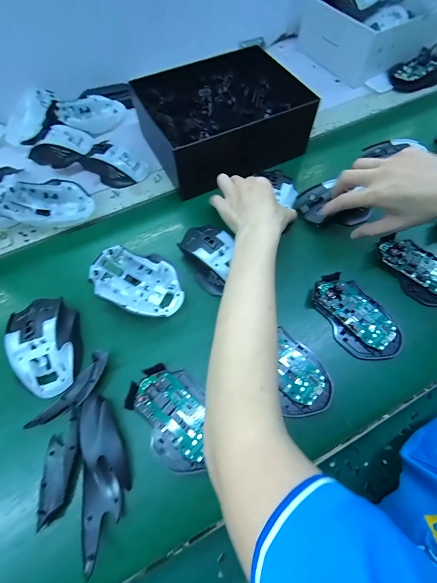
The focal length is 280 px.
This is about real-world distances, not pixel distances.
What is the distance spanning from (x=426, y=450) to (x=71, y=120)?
2.038ft

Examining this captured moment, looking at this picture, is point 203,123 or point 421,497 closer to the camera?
point 421,497

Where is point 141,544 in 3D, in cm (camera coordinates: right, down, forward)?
(-7.1, 23.2, 25.3)

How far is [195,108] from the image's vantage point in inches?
17.83

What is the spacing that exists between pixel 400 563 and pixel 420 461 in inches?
5.67

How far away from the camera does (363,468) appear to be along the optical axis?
0.273 m

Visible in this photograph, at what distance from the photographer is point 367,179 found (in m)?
0.312

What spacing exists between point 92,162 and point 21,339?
0.937 feet

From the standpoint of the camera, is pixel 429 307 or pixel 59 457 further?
pixel 429 307

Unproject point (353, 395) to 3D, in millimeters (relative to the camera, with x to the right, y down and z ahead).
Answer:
(151, 117, 308)

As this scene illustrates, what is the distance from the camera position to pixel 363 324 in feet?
1.082

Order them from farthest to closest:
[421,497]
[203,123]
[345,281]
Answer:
[203,123], [345,281], [421,497]

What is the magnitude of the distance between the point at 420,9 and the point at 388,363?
0.675 metres

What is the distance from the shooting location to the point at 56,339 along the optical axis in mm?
298

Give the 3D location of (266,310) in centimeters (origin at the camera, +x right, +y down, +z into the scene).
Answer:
(4.0, 1.5, 22.6)

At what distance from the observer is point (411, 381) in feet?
1.029

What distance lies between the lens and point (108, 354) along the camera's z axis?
12.42 inches

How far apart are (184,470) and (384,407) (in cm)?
22.5

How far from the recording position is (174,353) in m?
0.332

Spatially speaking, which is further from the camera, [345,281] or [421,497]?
[345,281]

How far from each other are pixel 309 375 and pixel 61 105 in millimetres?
568

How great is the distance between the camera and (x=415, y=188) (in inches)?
11.12

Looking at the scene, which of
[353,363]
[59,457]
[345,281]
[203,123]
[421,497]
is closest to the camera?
[421,497]
